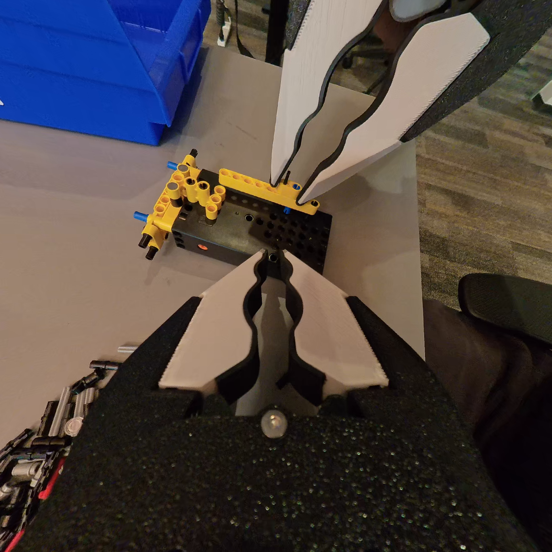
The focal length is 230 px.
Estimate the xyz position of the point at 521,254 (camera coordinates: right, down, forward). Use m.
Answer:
(1.344, -0.119, 1.270)

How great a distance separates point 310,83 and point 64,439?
8.47 inches

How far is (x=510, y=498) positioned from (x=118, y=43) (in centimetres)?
44.6

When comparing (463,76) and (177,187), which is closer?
(463,76)

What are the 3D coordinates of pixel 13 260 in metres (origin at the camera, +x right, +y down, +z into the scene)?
(-0.175, -0.010, 0.155)

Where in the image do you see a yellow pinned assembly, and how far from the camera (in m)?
(179, 203), 0.152 m

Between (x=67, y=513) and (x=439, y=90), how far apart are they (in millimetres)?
174

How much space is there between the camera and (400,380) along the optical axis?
0.213 ft

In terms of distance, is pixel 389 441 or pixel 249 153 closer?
pixel 389 441

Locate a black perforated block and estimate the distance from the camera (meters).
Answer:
[239, 233], 0.158 meters

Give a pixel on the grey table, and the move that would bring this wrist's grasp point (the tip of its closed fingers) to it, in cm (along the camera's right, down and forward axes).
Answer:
[74, 283], offset (-13.5, 2.0, 0.2)

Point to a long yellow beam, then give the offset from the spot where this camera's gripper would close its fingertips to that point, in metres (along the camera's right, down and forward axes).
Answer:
(254, 188), offset (-0.015, -0.045, 0.004)

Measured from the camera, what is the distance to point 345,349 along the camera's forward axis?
0.074 metres

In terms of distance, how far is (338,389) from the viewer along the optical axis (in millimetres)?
64

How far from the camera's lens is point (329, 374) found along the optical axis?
0.218 ft

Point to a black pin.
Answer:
[287,176]

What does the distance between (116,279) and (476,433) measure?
0.384 m

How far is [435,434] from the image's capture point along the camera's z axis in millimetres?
54

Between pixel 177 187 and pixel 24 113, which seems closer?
pixel 177 187

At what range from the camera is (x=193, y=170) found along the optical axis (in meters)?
0.168

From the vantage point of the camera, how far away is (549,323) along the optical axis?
310 mm

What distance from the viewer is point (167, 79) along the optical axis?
17.4 cm

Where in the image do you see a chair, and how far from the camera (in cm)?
(507, 304), 31.3 cm
